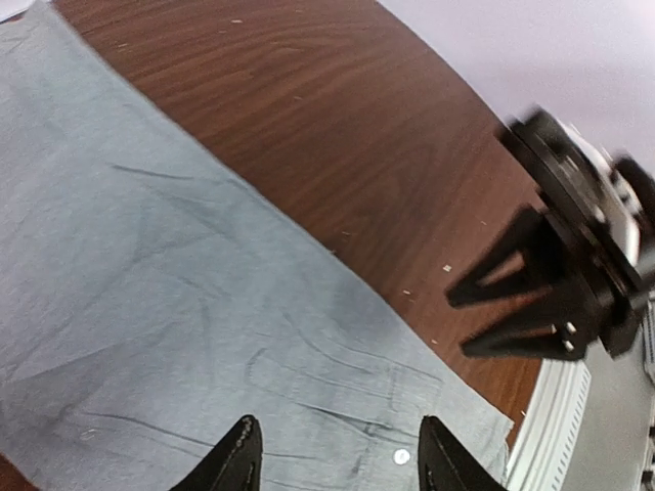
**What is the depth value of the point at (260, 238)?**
23.0 cm

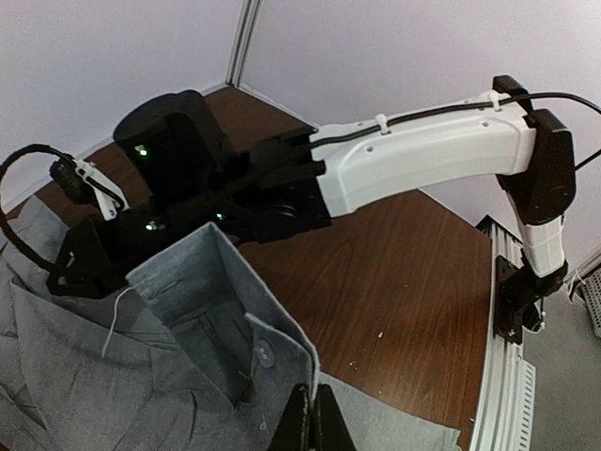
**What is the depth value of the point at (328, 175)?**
22.4 cm

